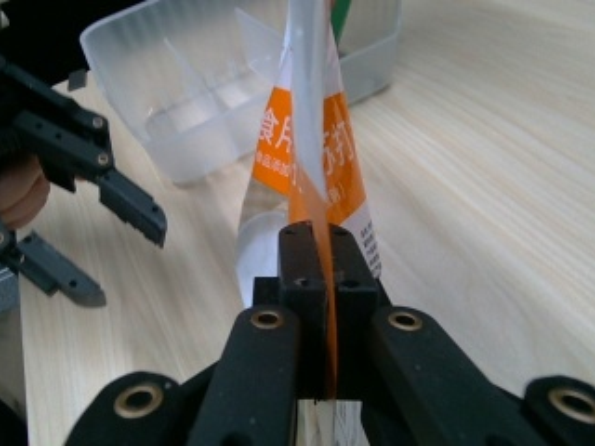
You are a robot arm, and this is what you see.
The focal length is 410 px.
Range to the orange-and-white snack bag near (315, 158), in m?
0.084 meters
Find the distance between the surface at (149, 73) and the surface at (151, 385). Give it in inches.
14.6 inches
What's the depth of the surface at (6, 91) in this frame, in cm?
18.1 centimeters
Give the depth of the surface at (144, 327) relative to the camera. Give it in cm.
24.2 centimeters
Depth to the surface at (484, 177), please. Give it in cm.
27.9 centimeters
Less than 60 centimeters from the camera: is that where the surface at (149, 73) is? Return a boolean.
True
